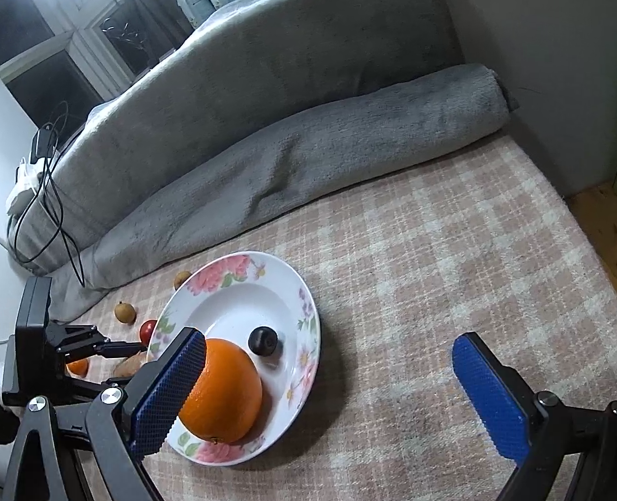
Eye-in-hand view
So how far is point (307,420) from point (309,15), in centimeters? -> 32.5 cm.
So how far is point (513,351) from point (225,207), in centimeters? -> 29.9 cm.
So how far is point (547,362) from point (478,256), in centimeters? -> 9.3 cm.
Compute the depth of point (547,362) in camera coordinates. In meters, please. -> 0.131 m.
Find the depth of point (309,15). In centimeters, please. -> 20.9 cm.
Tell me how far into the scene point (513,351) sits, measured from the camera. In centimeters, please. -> 14.8 cm.
